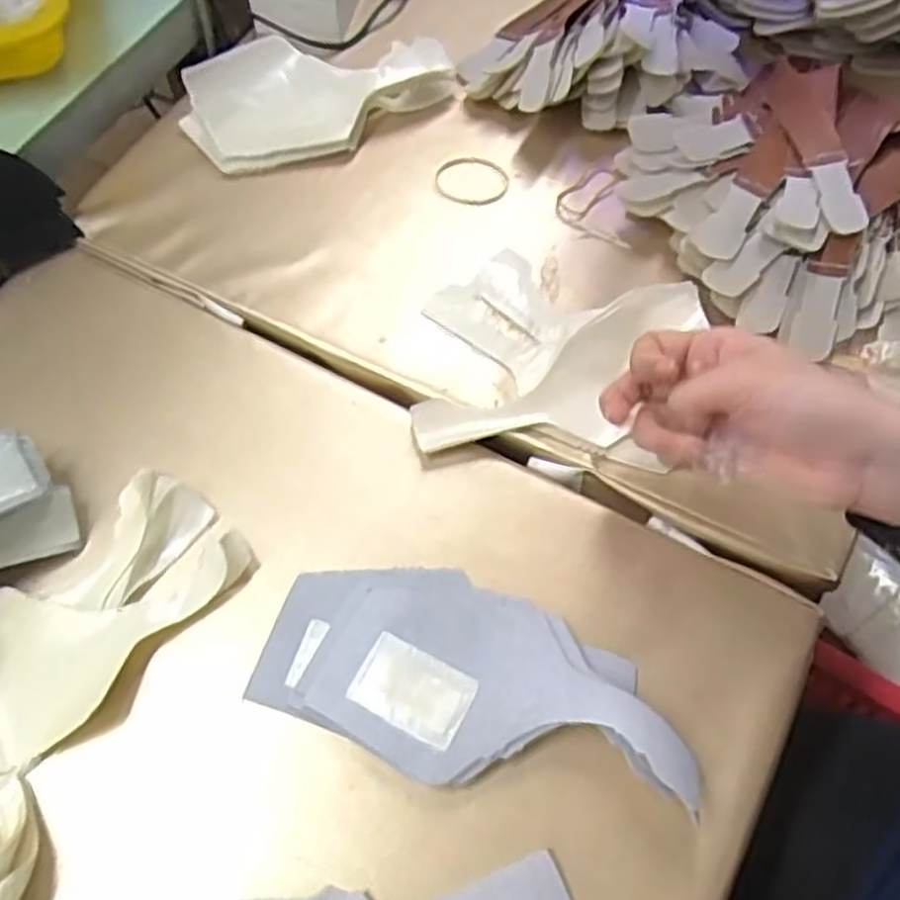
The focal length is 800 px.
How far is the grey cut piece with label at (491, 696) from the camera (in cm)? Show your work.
Opposite edges: (280, 609), (700, 788)
Physical size ≈ 21.9 cm
Size in pixels = √((700 - 280)² + (788 - 609)²) = 457 px
Distance = focal length · physical size / size in pixels = 800 · 21.9 / 457 = 38.3 cm
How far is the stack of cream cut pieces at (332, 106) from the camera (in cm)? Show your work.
Opposite edges: (179, 122), (451, 61)
Physical size ≈ 19.2 cm
Size in pixels = √((451 - 179)² + (122 - 61)²) = 279 px
Distance = focal length · physical size / size in pixels = 800 · 19.2 / 279 = 55.1 cm
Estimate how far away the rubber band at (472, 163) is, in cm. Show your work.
Opposite edges: (434, 176), (509, 186)
Physical size ≈ 5.2 cm
Size in pixels = √((509 - 434)² + (186 - 176)²) = 76 px
Distance = focal length · physical size / size in pixels = 800 · 5.2 / 76 = 54.7 cm
